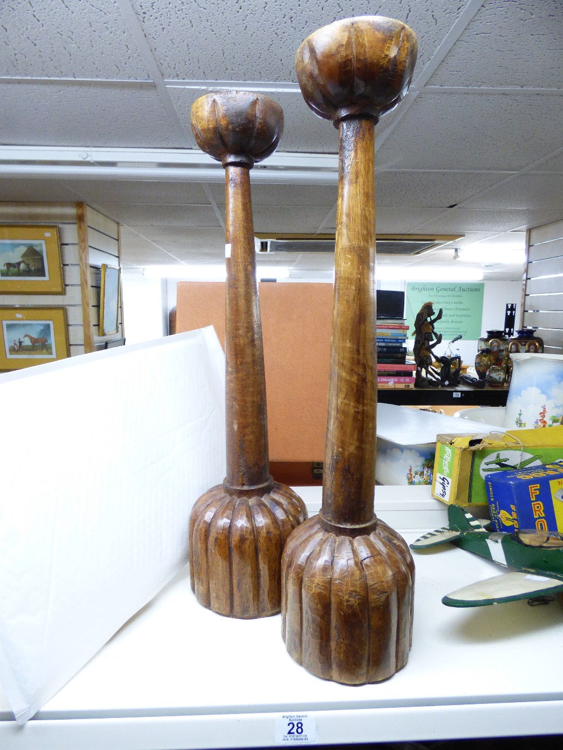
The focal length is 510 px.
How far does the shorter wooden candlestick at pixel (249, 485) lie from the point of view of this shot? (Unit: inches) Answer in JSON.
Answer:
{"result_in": 28.7}
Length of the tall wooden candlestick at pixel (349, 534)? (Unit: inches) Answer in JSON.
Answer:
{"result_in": 30.3}
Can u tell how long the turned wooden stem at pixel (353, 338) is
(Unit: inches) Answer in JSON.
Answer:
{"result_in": 18.9}
